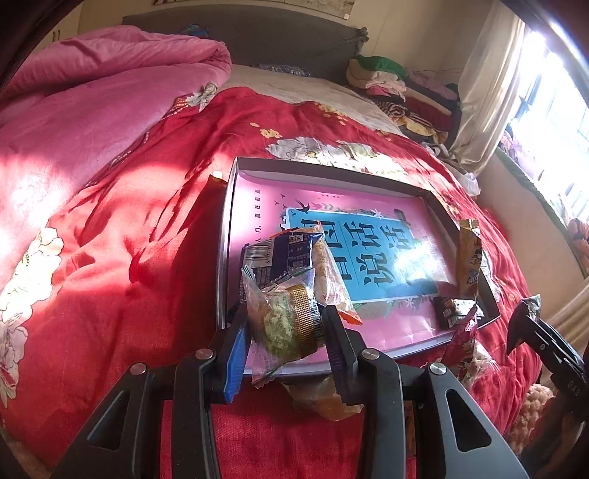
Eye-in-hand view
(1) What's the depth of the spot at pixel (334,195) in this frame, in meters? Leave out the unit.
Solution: 0.281
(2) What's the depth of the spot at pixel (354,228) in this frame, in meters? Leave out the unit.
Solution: 0.248
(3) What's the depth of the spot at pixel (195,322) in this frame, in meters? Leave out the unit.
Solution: 0.144
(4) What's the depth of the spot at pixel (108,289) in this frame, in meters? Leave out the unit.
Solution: 0.145
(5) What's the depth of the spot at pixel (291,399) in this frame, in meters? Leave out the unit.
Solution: 0.132
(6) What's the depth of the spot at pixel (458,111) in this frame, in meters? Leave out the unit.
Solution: 1.182
